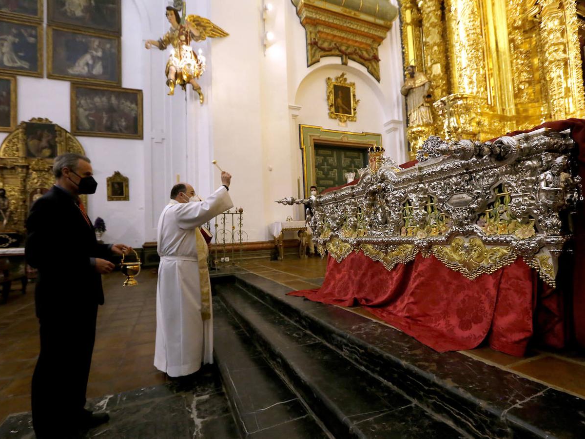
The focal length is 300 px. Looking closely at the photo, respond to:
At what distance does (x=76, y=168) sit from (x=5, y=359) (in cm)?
204

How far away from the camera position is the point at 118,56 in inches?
383

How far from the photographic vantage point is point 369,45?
27.8ft

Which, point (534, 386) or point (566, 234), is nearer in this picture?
point (534, 386)

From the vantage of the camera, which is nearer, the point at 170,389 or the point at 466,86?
the point at 170,389

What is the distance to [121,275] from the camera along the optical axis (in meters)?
7.66

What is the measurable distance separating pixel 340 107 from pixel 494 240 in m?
7.48

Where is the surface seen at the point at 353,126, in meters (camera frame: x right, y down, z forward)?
(1.74, -2.67, 8.48)

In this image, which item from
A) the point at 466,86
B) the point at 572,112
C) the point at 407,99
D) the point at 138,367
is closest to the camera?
the point at 138,367

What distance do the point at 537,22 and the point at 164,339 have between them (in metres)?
7.64

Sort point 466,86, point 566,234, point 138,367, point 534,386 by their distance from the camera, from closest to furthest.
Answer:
point 534,386 → point 566,234 → point 138,367 → point 466,86

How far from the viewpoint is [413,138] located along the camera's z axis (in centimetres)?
782

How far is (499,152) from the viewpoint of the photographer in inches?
54.6

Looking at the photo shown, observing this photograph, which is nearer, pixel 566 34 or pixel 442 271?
pixel 442 271

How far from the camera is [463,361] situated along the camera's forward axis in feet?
4.32

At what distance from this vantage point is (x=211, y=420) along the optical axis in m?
1.69

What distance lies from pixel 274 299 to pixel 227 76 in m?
5.39

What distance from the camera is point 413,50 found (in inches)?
317

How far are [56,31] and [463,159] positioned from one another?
41.0 feet

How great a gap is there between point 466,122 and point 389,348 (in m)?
5.65

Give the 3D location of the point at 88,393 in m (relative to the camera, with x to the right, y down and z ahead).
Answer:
(-1.36, 1.16, 2.01)

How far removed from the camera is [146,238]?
930cm

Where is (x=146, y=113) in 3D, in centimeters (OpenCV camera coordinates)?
(-469, -342, 972)
